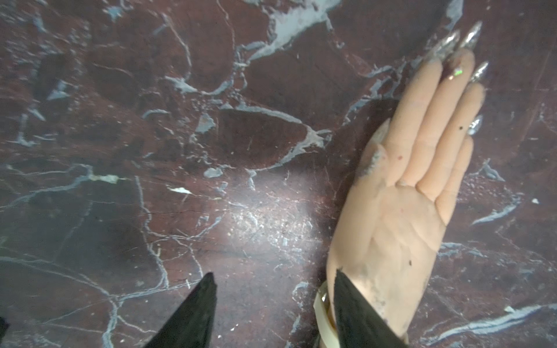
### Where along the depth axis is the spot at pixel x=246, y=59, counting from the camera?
12.1cm

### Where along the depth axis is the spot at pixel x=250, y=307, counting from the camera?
17.4cm

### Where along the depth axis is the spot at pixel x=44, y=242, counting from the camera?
15.4cm

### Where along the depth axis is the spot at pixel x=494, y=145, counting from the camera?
13.7cm

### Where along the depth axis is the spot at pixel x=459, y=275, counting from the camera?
16.7cm

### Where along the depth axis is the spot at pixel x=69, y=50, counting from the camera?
11.8cm

